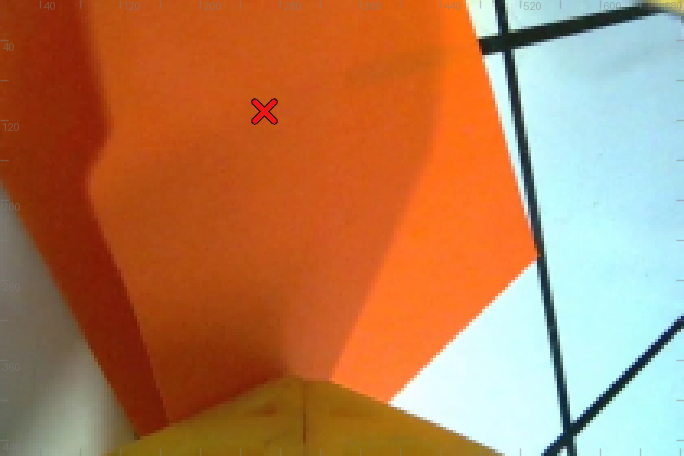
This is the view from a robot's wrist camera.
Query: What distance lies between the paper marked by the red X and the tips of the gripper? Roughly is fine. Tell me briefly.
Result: roughly 49 mm
